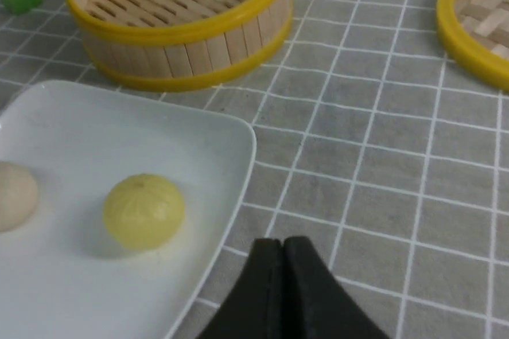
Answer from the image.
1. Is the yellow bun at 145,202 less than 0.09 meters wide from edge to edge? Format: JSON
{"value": true}
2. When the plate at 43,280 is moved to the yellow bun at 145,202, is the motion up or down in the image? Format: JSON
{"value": "up"}
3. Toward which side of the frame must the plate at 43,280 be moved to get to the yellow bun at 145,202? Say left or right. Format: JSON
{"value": "right"}
